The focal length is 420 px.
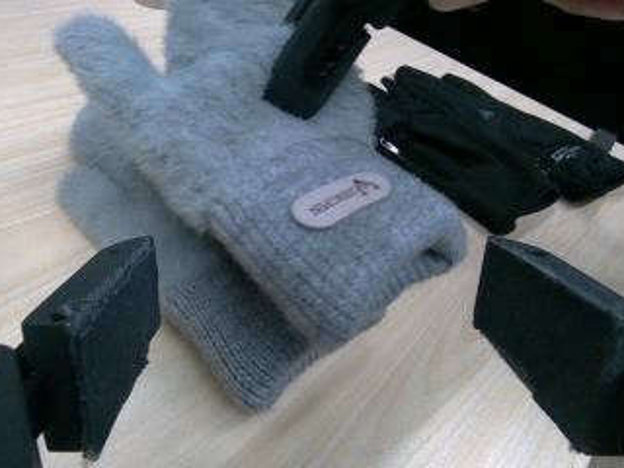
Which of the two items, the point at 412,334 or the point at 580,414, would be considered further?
the point at 412,334

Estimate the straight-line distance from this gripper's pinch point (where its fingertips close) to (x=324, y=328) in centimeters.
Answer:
2.2

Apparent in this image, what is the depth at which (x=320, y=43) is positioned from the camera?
143 millimetres

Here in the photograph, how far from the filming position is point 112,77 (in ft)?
0.49

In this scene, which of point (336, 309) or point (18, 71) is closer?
point (336, 309)

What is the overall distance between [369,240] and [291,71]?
0.07m

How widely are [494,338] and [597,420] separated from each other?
1.01 inches

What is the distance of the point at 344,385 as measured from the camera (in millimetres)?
190

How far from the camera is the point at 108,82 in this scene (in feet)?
0.48

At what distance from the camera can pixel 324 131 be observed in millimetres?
159

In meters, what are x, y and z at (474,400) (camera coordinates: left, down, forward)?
(-0.075, 0.077, 0.201)

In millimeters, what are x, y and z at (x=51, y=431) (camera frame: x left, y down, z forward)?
(41, 32, 64)

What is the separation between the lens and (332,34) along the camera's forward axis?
0.463 ft

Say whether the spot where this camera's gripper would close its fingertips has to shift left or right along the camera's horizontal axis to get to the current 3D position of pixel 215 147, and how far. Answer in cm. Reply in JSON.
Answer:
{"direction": "left", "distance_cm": 3.5}

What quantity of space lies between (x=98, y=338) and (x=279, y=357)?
0.10 metres

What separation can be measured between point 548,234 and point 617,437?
10.47 inches

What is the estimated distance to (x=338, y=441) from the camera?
0.17 meters

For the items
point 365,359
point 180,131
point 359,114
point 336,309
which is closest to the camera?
point 336,309

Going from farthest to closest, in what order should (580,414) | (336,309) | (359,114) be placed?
1. (359,114)
2. (336,309)
3. (580,414)

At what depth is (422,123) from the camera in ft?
1.15

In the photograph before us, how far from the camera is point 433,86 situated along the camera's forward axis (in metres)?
0.41

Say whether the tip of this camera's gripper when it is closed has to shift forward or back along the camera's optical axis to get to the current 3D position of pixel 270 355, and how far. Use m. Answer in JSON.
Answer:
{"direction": "forward", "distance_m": 0.047}

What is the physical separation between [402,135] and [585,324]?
0.934 ft

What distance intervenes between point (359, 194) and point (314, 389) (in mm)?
95

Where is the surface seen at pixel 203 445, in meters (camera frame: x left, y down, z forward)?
(0.041, 0.081, 0.158)

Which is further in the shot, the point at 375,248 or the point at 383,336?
the point at 383,336

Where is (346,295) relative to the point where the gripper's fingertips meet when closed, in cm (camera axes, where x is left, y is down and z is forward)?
(-0.8, 1.1, 0.7)
